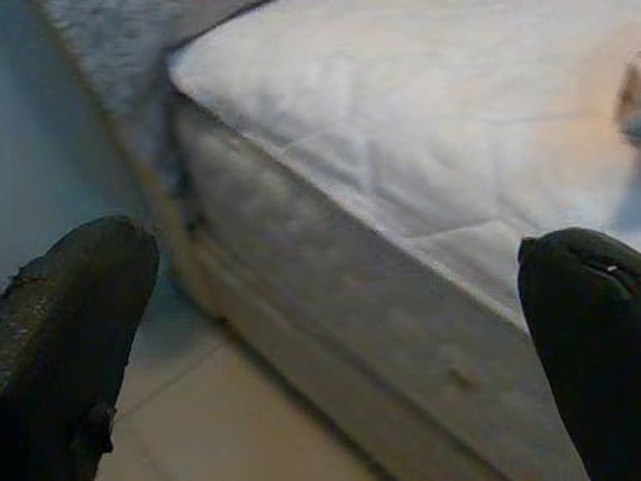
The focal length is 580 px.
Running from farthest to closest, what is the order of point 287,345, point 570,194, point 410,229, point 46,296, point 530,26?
point 287,345, point 530,26, point 410,229, point 570,194, point 46,296

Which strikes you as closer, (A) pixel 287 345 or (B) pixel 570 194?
(B) pixel 570 194

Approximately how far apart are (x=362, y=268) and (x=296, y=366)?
0.380m

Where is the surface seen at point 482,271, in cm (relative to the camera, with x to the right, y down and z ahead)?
(12.7, 2.4, 46.6)

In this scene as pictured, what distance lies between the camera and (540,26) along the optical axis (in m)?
0.623

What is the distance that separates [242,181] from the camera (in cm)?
71.7

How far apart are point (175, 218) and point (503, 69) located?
581 millimetres

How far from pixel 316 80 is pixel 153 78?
0.260 metres

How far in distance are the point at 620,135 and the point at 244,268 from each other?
56.2 cm

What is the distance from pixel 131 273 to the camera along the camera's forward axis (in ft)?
0.289

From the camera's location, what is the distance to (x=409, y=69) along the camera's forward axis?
0.591 m

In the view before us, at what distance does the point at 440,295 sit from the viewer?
518 millimetres

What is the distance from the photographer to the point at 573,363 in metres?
0.086

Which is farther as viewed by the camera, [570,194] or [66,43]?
[66,43]

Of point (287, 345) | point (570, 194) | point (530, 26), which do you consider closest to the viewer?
point (570, 194)

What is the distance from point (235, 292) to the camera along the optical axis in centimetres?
96.5

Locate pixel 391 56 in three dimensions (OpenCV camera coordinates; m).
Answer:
(0.076, -0.197, 0.617)

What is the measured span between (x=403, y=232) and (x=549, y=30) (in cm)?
28.8

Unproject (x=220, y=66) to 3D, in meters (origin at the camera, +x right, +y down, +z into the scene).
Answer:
(-0.124, -0.215, 0.703)

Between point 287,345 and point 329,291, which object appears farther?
point 287,345

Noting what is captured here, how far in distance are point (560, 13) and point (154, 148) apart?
0.552m

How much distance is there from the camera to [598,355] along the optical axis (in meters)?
0.080

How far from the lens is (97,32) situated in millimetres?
700
